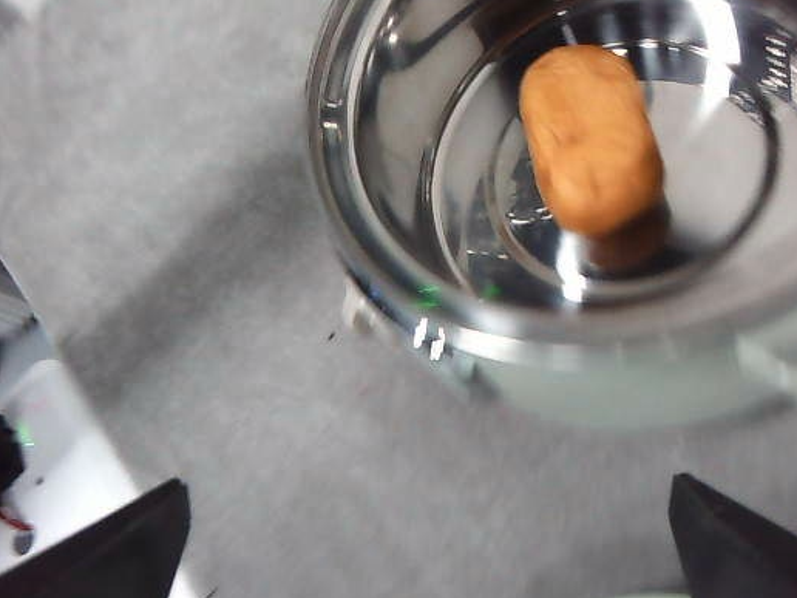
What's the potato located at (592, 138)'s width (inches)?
About 1.9 in

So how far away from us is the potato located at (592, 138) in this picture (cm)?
About 28.0 cm

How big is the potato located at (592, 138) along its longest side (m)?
About 0.084 m

